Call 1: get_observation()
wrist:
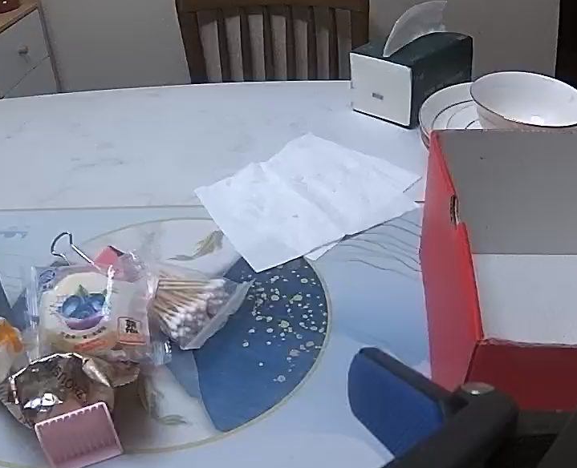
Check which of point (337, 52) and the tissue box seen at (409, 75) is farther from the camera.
point (337, 52)

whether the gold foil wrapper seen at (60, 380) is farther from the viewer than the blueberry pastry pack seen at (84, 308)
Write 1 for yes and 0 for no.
0

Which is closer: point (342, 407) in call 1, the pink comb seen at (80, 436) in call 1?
the pink comb seen at (80, 436) in call 1

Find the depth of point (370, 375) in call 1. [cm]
12.4 cm

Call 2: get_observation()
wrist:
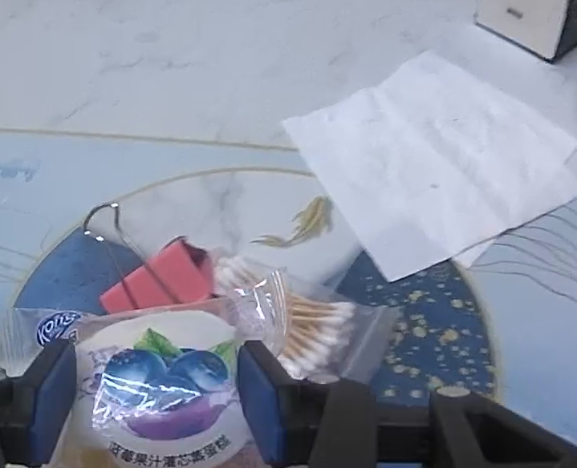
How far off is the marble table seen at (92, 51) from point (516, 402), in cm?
40.8 cm

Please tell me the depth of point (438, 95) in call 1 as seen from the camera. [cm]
60.3 cm

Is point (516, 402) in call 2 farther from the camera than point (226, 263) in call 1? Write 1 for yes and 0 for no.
0

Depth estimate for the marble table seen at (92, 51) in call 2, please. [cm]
46.1 cm

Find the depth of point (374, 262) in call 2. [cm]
32.3 cm

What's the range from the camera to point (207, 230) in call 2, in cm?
33.3 cm

